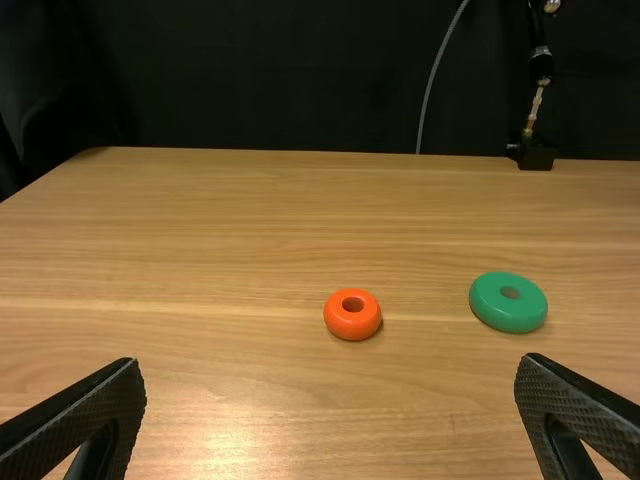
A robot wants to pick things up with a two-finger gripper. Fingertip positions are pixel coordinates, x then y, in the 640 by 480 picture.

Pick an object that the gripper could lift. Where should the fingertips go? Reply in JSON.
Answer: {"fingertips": [[456, 289], [558, 326]]}

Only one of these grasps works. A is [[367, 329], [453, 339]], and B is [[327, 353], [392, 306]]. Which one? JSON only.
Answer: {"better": "B", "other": "finger_hits_object"}

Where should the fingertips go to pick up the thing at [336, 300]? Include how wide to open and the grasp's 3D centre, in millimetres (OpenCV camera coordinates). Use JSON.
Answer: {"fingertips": [[310, 317], [393, 325]], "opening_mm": 63, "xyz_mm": [22, 64, 300]}

